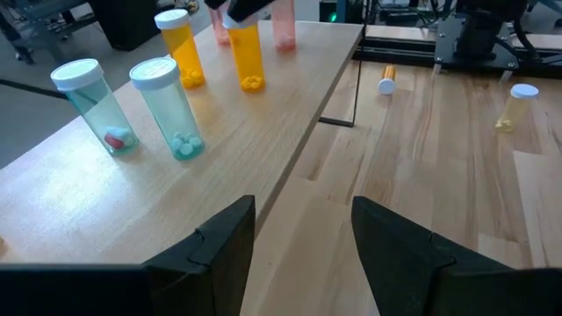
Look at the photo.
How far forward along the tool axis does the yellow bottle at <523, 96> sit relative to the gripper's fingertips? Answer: 25.8 cm
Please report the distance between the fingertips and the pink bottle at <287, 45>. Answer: 23.3 cm
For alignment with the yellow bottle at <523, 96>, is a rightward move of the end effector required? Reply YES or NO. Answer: YES
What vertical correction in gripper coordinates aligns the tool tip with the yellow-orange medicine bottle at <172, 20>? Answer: up: 8.3 cm
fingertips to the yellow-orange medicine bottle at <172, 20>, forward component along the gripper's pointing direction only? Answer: 14.7 cm
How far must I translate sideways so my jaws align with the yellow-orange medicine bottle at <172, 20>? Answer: left: 9.6 cm
